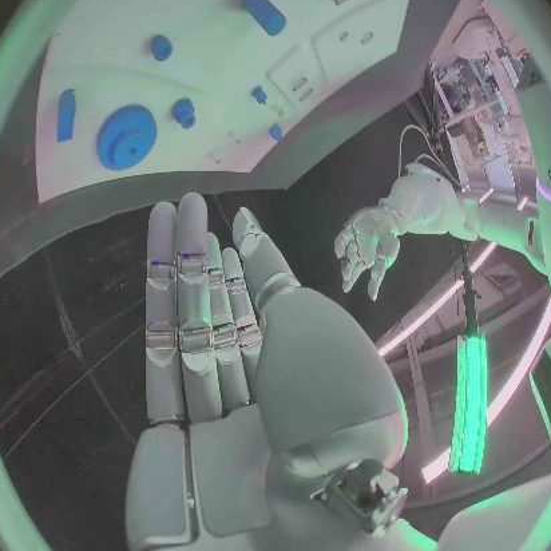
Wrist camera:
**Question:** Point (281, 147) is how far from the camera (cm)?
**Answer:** That's 41.4 centimetres.

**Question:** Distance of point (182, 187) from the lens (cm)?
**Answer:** It's 29.4 centimetres away.

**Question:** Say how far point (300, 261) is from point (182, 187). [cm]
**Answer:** They're about 85.3 centimetres apart.

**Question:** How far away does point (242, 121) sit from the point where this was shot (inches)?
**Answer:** It's about 9.5 inches away.

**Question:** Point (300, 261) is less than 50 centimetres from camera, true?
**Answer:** no

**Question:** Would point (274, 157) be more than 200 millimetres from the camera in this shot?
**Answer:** yes

